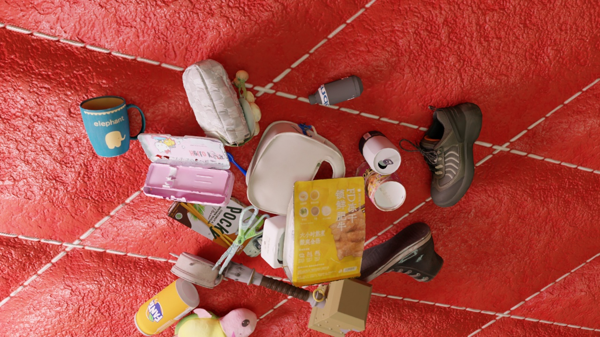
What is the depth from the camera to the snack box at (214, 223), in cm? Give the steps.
Edge pixels: (173, 201), (260, 250)
True size parallel to the image plane: about 21.9 cm
Apparent size = sqrt((260 - 173)^2 + (250 - 201)^2) = 100 px
Focal length: about 430 px
Distance from the camera = focal length * true size / apparent size = 430 * 21.9 / 100 = 94.2 cm
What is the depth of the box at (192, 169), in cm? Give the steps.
Edge pixels: (146, 176), (234, 176)
True size parallel to the image plane: about 17.6 cm
Apparent size = 234 - 146 = 88 px
Distance from the camera = focal length * true size / apparent size = 430 * 17.6 / 88 = 86.0 cm
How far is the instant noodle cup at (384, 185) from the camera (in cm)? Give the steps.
Edge pixels: (364, 161), (393, 210)
True size parallel to the image plane: about 12.4 cm
Apparent size = sqrt((393 - 364)^2 + (210 - 161)^2) = 57 px
Distance from the camera = focal length * true size / apparent size = 430 * 12.4 / 57 = 93.5 cm
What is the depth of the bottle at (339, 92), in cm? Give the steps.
Edge pixels: (308, 100), (362, 84)
True size parallel to the image plane: about 11.4 cm
Apparent size = sqrt((362 - 308)^2 + (100 - 84)^2) = 56 px
Distance from the camera = focal length * true size / apparent size = 430 * 11.4 / 56 = 87.5 cm
